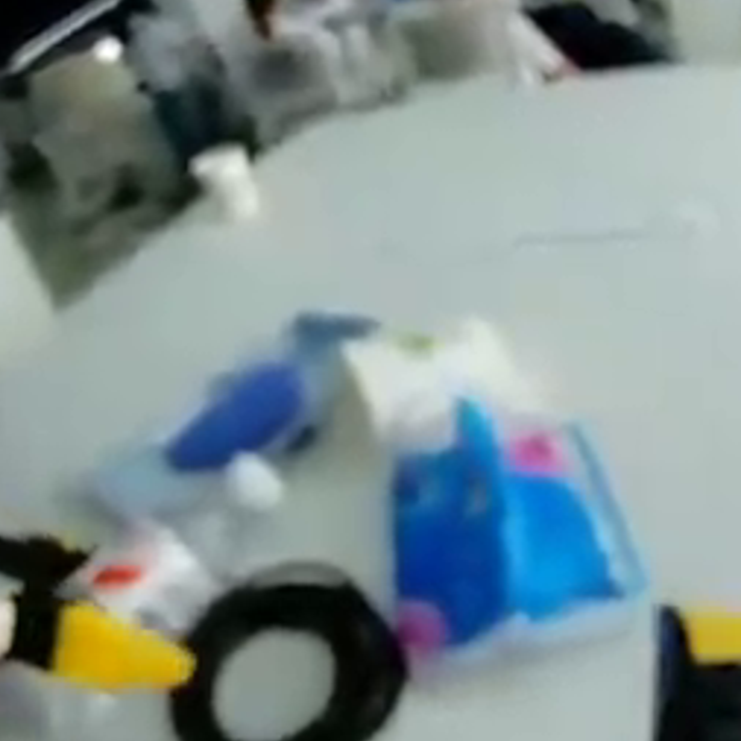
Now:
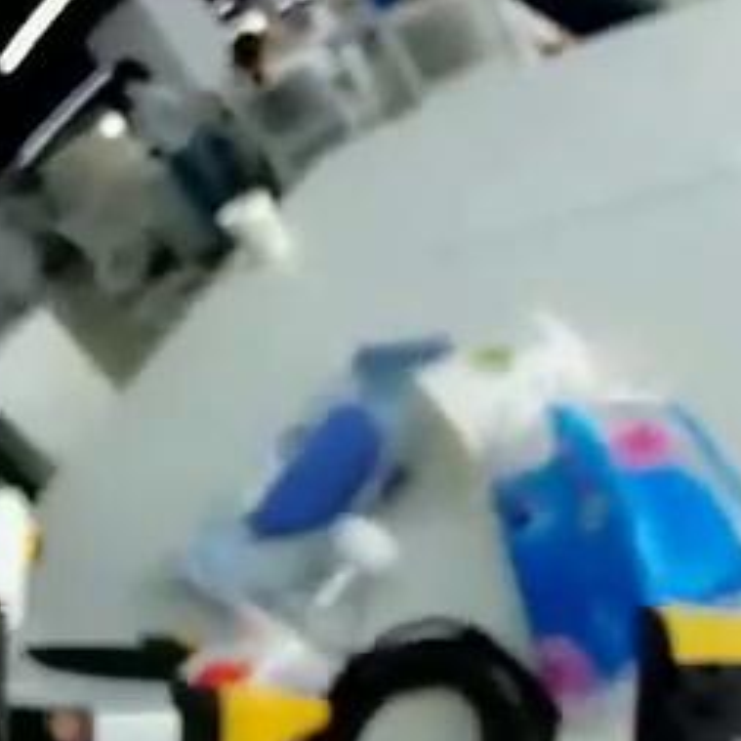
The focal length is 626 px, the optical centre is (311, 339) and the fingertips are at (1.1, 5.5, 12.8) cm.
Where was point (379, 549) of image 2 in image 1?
[274, 494]
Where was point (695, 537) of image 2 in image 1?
[562, 541]
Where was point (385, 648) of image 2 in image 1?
[266, 584]
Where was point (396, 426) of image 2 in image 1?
[316, 389]
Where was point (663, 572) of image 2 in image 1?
[525, 565]
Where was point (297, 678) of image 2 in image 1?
[181, 593]
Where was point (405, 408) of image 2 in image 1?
[327, 375]
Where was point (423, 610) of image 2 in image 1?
[305, 555]
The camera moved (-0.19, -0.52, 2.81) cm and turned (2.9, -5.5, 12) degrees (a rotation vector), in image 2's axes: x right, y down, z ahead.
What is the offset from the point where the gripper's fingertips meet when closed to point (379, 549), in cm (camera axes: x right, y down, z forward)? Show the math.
In image 1: (274, 494)
Lens distortion: too large to triangulate
Depth ≈ 28.5 cm
Right of the camera ≈ 3.2 cm
Down from the camera ≈ 10.0 cm
Offset = (right, down, depth) − fingertips = (3.2, 10.0, 28.5) − (1.1, 5.5, 12.8) = (2.1, 4.5, 15.7) cm
If I closed now, would that point be between the fingertips? no
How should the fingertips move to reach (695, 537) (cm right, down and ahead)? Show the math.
In image 1: (562, 541)
Lens distortion: too large to triangulate
Depth ≈ 20.9 cm
Right of the camera ≈ 15.5 cm
Down from the camera ≈ 8.0 cm
Offset = (right, down, depth) − fingertips = (15.5, 8.0, 20.9) − (1.1, 5.5, 12.8) = (14.4, 2.5, 8.1) cm
If I closed now, would that point be between the fingertips? no
